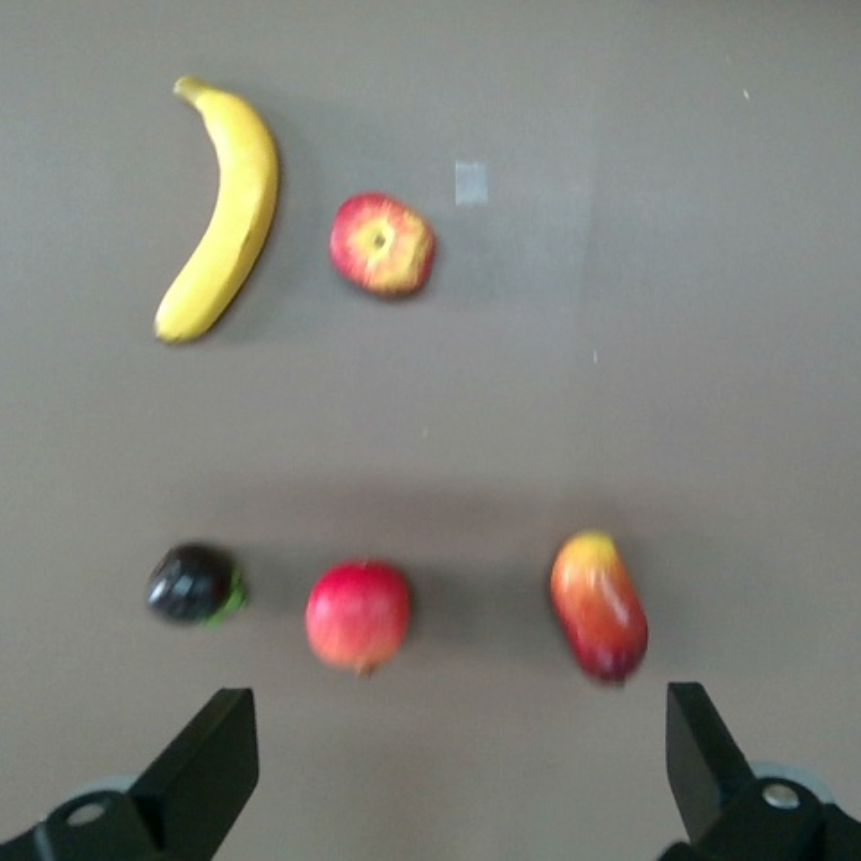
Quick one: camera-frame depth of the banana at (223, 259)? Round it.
The banana at (223, 259) sits about 49 centimetres away.

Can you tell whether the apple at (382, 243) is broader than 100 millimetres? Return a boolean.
False

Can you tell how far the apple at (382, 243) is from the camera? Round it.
Maybe 47 centimetres.

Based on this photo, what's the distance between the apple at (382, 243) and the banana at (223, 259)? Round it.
~12 centimetres

